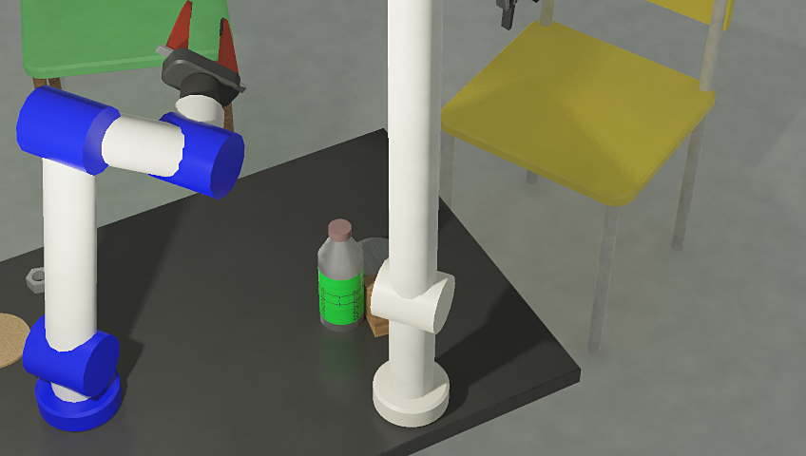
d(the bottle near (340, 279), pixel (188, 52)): 0.36 m
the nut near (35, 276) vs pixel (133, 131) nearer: pixel (133, 131)
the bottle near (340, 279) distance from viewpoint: 2.14 m
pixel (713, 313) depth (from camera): 3.50 m
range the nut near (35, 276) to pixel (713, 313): 1.71 m
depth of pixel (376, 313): 1.98 m
